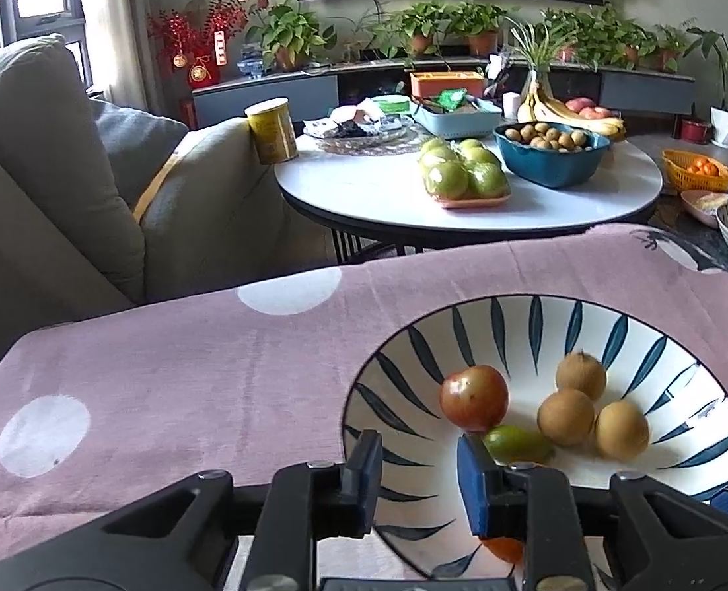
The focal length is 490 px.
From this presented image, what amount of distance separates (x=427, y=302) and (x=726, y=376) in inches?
7.44

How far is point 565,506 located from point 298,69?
2.336 m

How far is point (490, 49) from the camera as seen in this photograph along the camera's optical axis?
2.114 m

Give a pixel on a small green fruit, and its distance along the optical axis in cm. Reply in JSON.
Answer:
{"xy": [518, 443], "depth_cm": 19.1}

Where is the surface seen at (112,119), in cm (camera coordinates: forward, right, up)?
(65.6, -38.9, 27.1)

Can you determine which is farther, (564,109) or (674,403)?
(564,109)

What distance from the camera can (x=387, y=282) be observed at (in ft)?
1.040

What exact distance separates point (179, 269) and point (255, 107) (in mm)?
413

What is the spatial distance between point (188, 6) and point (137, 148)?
5.896 feet

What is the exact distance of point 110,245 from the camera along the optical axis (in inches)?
22.42

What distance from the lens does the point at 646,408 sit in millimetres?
211

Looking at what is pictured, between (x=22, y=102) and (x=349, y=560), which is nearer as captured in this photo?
(x=349, y=560)

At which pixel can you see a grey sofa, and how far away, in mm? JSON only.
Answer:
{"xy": [6, 197], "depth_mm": 392}

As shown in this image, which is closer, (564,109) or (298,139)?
(564,109)

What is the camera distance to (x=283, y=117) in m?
0.907

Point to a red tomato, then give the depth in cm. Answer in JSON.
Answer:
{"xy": [473, 397], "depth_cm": 20.5}

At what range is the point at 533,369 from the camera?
0.808ft

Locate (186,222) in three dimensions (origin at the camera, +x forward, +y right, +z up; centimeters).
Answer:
(69.9, -26.4, 11.0)

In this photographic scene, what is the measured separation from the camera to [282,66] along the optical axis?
2.097 meters

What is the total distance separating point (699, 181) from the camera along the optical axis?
0.853 metres

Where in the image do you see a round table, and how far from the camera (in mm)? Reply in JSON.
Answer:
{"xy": [390, 197], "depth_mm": 732}
